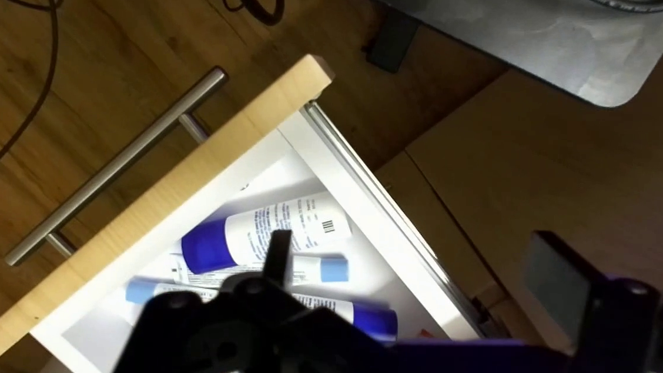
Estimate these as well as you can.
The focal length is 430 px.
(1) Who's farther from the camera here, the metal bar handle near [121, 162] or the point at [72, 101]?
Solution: the point at [72, 101]
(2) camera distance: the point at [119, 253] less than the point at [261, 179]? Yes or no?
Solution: yes
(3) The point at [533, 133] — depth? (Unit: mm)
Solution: 576 millimeters
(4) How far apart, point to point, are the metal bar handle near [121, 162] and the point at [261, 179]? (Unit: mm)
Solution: 96 millimeters
